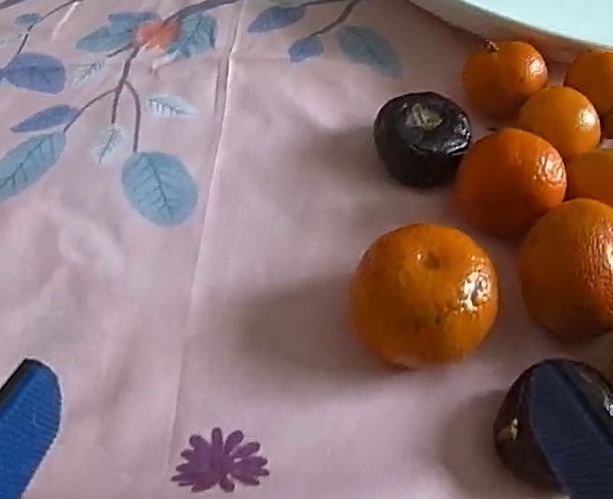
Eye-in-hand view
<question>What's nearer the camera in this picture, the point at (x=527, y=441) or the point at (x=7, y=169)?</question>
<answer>The point at (x=527, y=441)</answer>
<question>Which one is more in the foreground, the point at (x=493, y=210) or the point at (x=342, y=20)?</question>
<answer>The point at (x=493, y=210)</answer>
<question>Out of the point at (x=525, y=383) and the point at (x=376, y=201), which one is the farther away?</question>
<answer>The point at (x=376, y=201)</answer>
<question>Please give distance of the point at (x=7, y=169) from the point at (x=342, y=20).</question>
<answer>~7.2 inches</answer>
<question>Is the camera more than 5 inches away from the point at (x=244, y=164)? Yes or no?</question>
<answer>Yes</answer>
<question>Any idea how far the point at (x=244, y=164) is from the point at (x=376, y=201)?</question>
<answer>~2.1 inches</answer>
